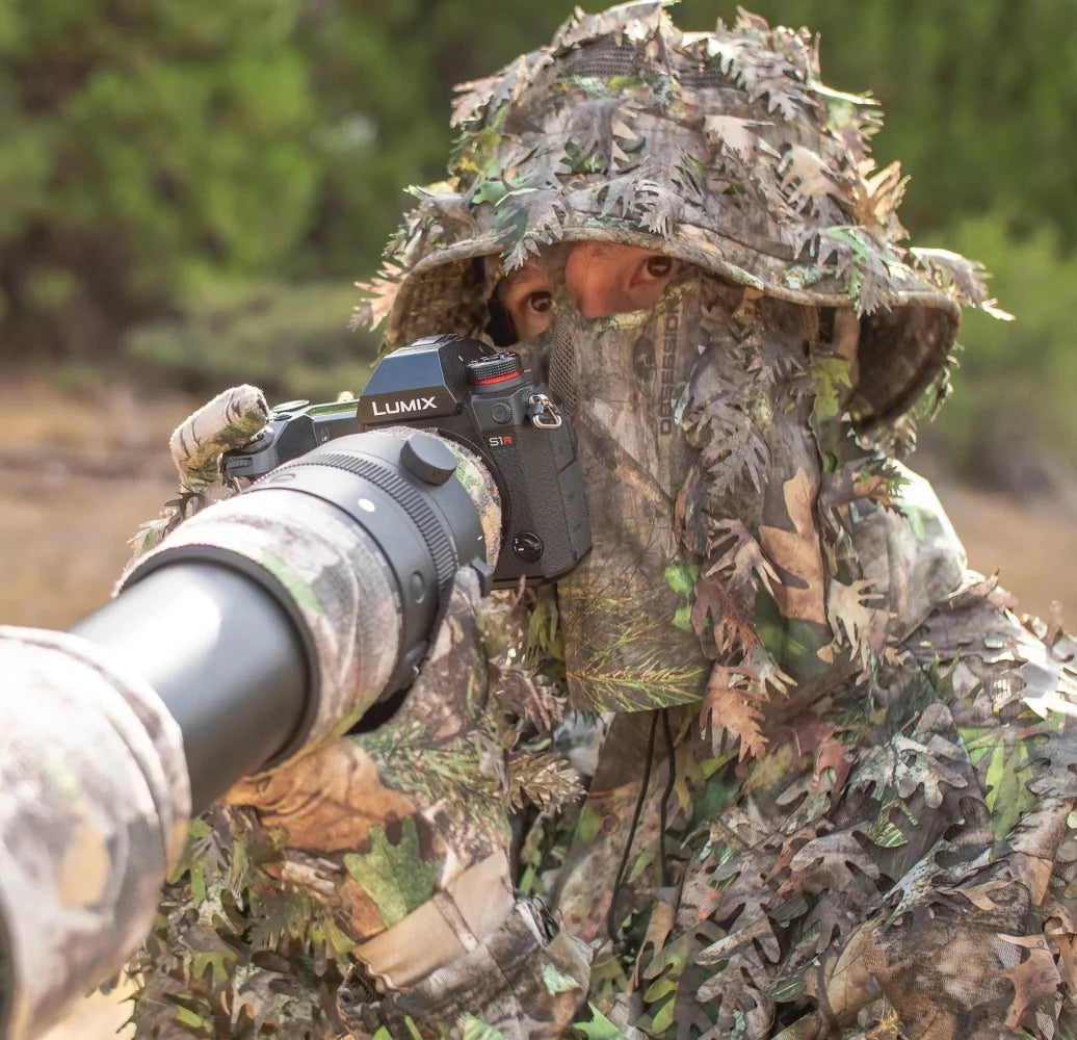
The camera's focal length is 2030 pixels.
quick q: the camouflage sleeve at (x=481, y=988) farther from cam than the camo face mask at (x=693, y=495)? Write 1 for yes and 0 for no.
0
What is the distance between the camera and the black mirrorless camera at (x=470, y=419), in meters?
0.948
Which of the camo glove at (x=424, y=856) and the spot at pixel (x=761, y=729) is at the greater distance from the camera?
spot at pixel (x=761, y=729)
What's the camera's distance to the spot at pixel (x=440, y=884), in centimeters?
80.4
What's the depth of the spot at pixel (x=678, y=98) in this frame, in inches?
40.7
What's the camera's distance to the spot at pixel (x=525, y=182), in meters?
1.023
